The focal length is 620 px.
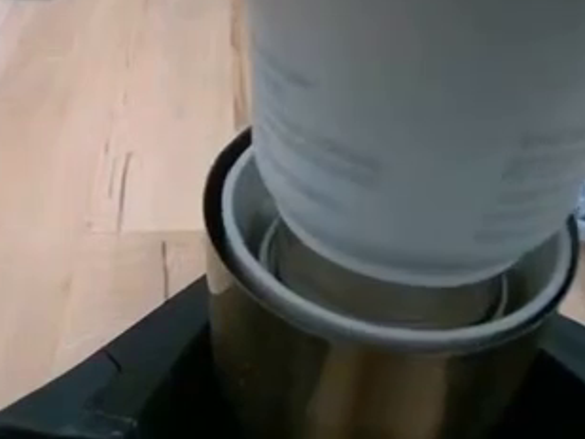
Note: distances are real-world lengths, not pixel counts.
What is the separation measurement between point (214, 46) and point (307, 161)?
0.212 meters

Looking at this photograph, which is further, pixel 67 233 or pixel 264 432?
pixel 67 233

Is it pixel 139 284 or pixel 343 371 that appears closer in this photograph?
pixel 343 371

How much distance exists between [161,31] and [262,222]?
21.4 cm

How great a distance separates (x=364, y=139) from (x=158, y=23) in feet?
0.783

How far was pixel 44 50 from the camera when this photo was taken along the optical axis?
9.62 inches

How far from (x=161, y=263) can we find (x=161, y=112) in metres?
0.074

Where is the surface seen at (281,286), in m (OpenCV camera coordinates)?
(-0.001, 0.007, 0.067)

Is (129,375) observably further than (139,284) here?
No

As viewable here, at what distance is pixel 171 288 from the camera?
0.157 metres

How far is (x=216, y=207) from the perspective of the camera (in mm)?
72

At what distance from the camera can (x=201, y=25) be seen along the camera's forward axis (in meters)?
0.269

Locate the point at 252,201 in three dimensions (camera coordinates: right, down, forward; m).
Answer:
(-0.005, -0.002, 0.074)

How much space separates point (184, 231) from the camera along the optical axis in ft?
0.567

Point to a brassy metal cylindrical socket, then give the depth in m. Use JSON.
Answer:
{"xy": [375, 415], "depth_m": 0.071}

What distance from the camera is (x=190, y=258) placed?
0.165 meters

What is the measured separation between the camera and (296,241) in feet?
0.223

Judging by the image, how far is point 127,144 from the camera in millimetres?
201
